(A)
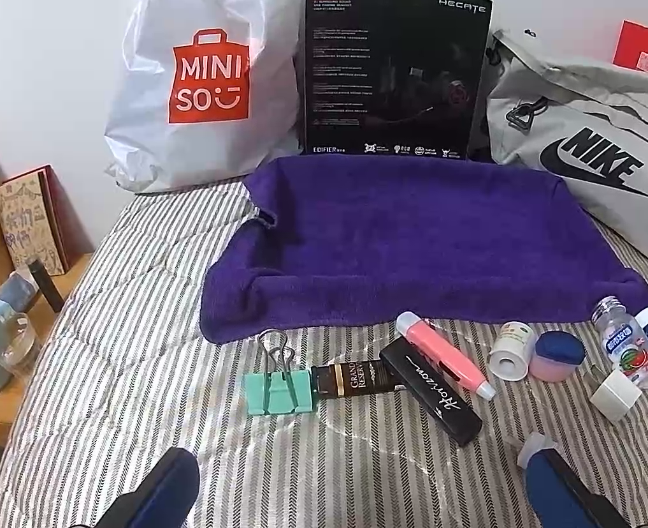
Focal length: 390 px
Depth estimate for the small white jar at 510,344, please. ~23.3 cm
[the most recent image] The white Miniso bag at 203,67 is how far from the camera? ~35.7 cm
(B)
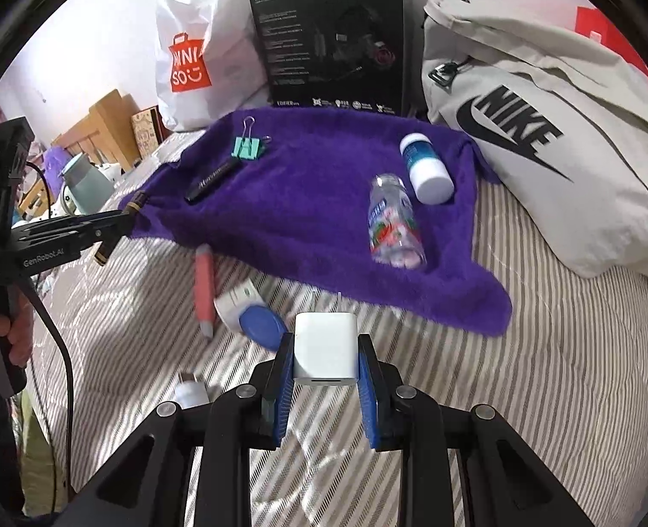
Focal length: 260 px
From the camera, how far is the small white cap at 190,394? ~14.0 cm
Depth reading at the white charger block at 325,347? ~10.1 cm
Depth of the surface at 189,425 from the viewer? ~6.0 cm
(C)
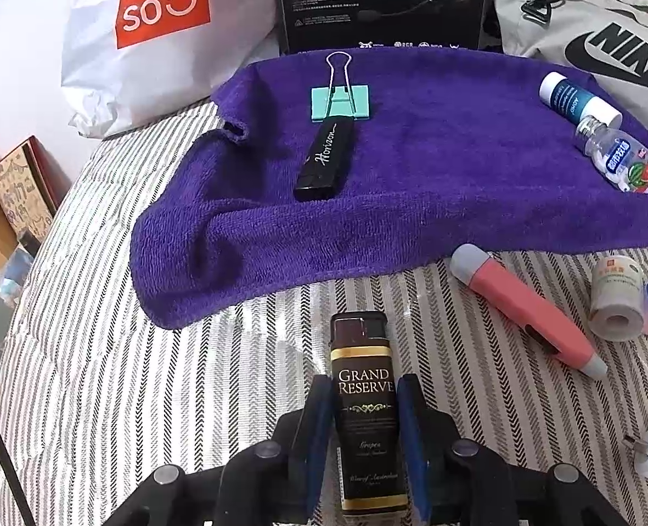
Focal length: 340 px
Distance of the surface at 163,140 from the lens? ~27.1 cm
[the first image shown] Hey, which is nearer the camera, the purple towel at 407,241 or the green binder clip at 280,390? the green binder clip
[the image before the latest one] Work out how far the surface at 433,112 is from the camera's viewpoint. ~27.7 cm
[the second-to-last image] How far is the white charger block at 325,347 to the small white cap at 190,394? ~10.9 cm
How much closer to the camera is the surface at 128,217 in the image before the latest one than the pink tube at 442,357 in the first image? 6.3 cm
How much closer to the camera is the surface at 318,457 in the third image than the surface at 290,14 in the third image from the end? 28.6 cm
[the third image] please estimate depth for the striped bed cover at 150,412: ~12.5 cm
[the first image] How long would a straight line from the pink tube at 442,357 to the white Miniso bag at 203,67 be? ~35.4 cm
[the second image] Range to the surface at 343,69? ~28.8 cm
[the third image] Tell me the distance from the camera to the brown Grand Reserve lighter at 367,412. ~10.6 cm
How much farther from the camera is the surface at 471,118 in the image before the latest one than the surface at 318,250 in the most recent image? 7.2 cm
